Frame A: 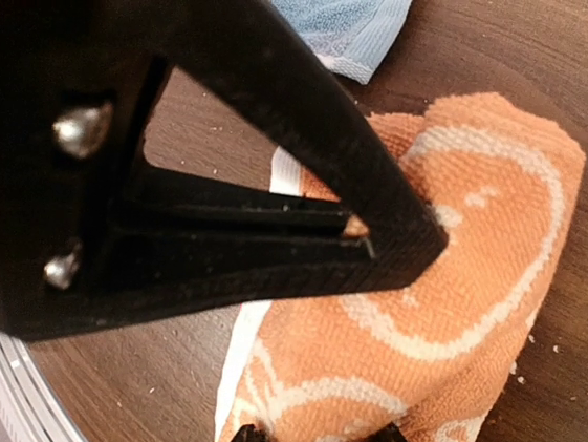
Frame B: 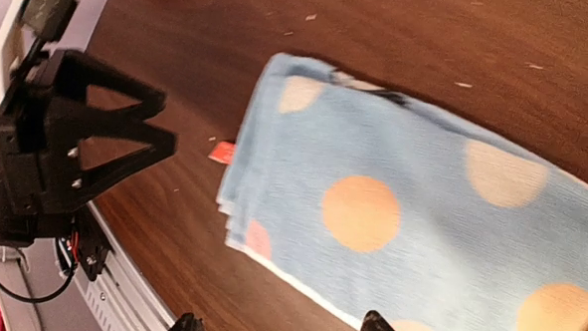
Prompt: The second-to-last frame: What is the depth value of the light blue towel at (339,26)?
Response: The depth is 5.2 inches.

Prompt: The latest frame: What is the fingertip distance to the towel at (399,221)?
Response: roughly 4.1 inches

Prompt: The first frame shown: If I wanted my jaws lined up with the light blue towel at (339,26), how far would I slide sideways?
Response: 0.4 inches to the right, roughly.

